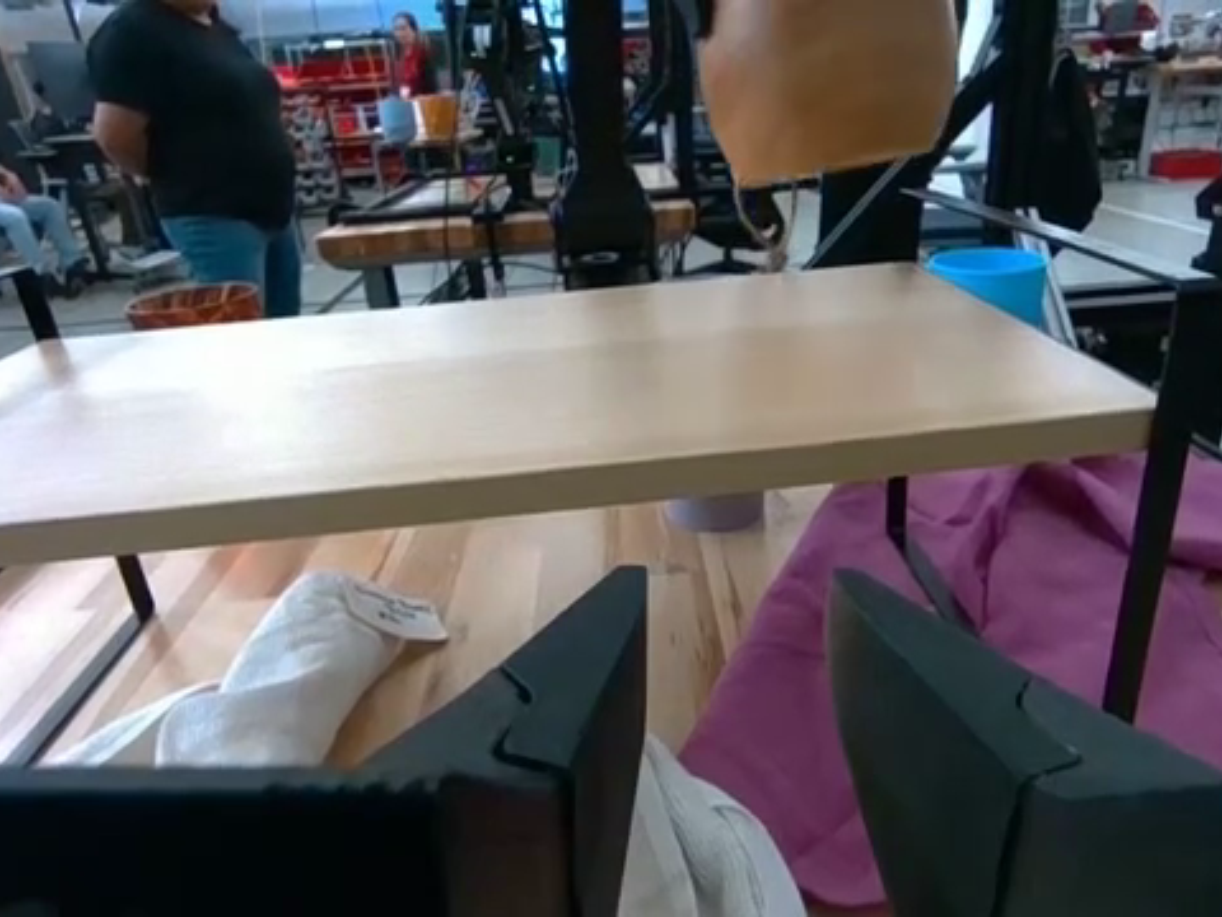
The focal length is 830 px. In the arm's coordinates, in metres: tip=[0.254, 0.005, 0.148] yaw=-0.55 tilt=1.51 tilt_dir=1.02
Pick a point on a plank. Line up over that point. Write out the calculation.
Plank: pixel (492, 406)
Where the gripper would land: (757, 753)
Error right in the picture ~ -0.067 m
Error up in the picture ~ 0.144 m
Picture right, in the arm's axes = (cos(yaw), sin(yaw)) = (cos(-0.55), sin(-0.55)) = (0.853, -0.523)
Picture up, in the arm's axes = (-sin(yaw), cos(yaw)) = (0.523, 0.853)
Move = error right * picture right + error up * picture up = -0.067 * (0.853, -0.523) + 0.144 * (0.523, 0.853) = (0.018, 0.158) m
Target = tip + move = (0.254, 0.005) + (0.018, 0.158) = (0.272, 0.163) m
Length of the move = sqrt(0.018**2 + 0.158**2) = 0.159 m
Already lined up (within 0.02 m)? 0.159 >= 0.02, so no
